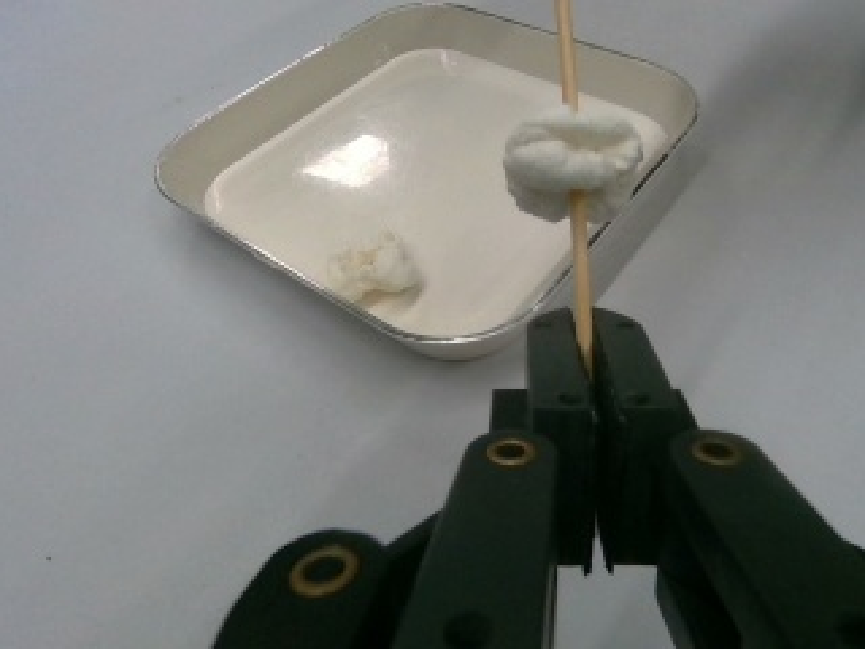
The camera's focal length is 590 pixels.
the depth at the marshmallow at (571, 150), in mm? Digits only.
Answer:
98
Checking: how far is the marshmallow at (571, 150) from the thin wooden skewer at (587, 339), in mm? Digits only.
Answer:
32
How wide must the gripper open to fit around the marshmallow at (571, 150), in mm? Digits only.
Answer:
22
What depth would a depth sensor at the camera report for the thin wooden skewer at (587, 339), in mm? Digits only.
Answer:
92
